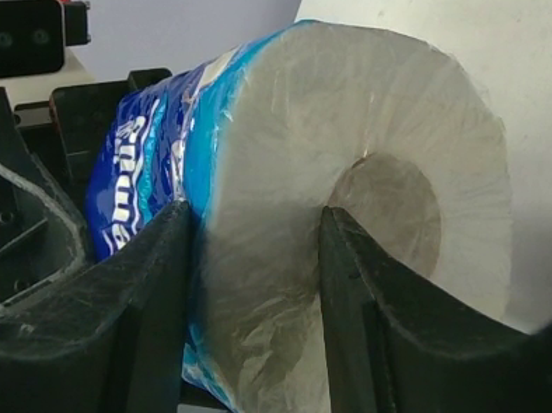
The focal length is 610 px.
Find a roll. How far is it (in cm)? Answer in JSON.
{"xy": [332, 116], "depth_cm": 14.0}
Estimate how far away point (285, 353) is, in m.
0.141
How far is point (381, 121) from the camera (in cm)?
14.5
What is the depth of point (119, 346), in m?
0.073
